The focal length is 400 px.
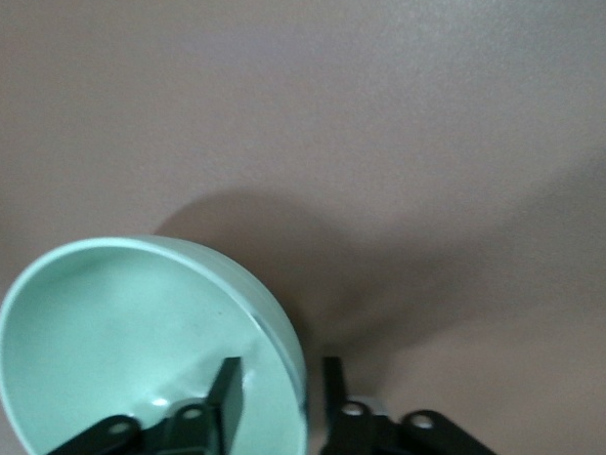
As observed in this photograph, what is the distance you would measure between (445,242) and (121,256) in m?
0.14

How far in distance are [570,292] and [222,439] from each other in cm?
14.5

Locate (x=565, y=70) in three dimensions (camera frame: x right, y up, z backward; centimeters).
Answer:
(9.6, 5.8, -14.3)

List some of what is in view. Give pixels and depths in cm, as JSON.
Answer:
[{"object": "green bowl", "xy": [111, 332], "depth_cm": 18.0}]

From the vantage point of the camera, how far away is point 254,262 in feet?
0.61

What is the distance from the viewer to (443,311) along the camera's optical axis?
0.564 ft

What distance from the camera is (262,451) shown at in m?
0.17

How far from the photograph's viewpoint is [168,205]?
0.623ft

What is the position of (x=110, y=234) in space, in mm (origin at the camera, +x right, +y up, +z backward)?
(-97, -3, -199)

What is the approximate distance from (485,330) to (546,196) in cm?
6.1

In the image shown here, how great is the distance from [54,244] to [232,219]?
0.334ft

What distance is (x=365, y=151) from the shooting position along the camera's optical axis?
165 mm

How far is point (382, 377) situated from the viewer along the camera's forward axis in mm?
184

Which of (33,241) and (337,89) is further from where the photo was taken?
(33,241)

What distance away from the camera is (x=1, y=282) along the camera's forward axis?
0.22m

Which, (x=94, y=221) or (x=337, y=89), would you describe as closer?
(x=337, y=89)

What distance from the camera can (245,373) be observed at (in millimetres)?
183

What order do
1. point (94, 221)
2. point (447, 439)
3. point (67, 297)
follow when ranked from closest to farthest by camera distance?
1. point (447, 439)
2. point (67, 297)
3. point (94, 221)
